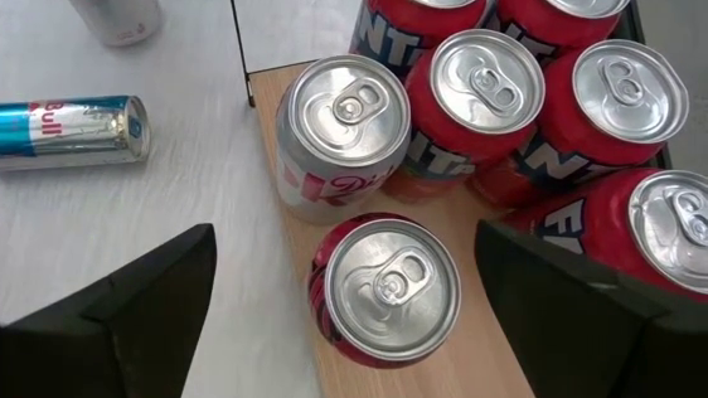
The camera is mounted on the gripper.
To start with the leftmost of the two items in the image, which should the arm pick up, the slim silver-and-blue can at <66, 132> or the red Fanta can at <384, 287>?
the slim silver-and-blue can
Is the x-value of the slim silver-and-blue can at <66, 132> larger than that of the red Fanta can at <384, 287> in the image?
no
If y coordinates were measured upward from the bottom edge of the photo, which of the red Fanta can at <384, 287> or the slim silver-and-blue can at <66, 132> would have the larger y?
the slim silver-and-blue can
A shout from the camera bounces off each object. Which of the red Fanta can at <384, 287> or the slim silver-and-blue can at <66, 132> sends its echo back quicker?
the red Fanta can
Is the sign of range_to(the red Fanta can at <384, 287>) minus range_to(the slim silver-and-blue can at <66, 132>) positive or negative?
negative
